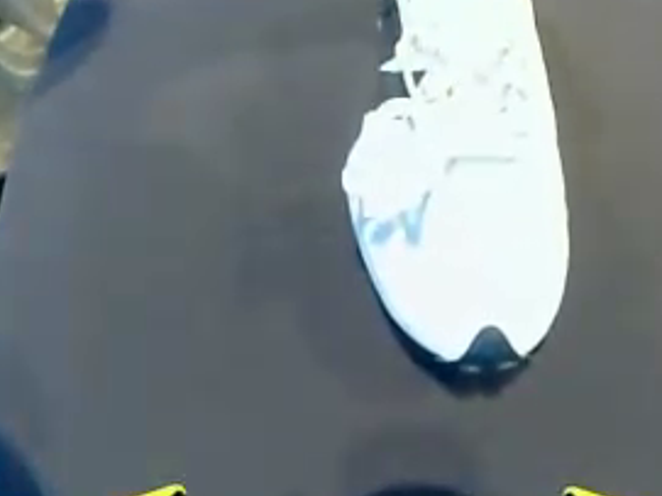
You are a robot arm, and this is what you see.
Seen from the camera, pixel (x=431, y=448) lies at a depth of 228 millimetres.
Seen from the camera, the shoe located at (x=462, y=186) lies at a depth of 205 millimetres.
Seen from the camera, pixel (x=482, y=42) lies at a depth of 215 millimetres.
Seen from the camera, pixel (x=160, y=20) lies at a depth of 401 millimetres.
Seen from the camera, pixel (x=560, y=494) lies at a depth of 208 millimetres.
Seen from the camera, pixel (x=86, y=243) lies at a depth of 313 millimetres.
